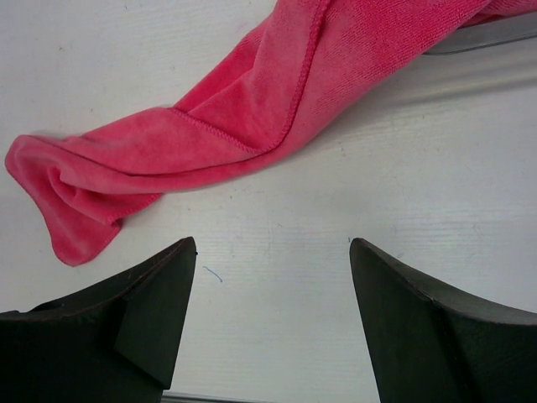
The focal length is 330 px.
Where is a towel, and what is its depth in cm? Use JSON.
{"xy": [211, 126], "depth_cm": 28.5}
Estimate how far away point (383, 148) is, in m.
0.267
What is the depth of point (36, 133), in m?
0.356
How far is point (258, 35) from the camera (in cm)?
25.2
